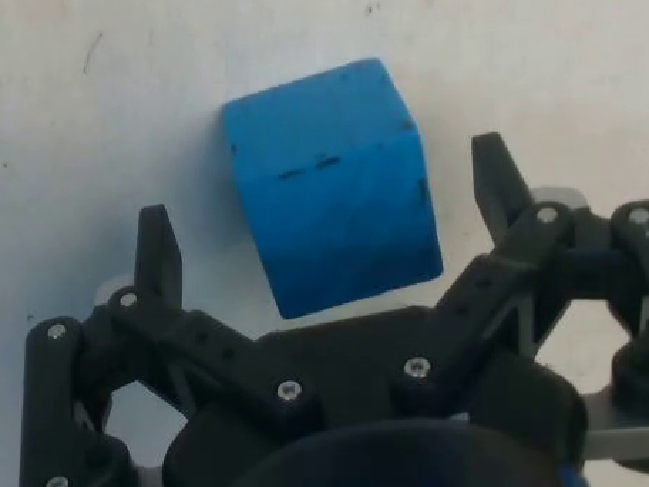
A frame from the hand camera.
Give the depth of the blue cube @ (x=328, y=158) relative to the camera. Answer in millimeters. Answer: Approximately 225 millimeters.
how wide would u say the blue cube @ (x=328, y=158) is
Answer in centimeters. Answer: Maybe 4.8 centimeters.
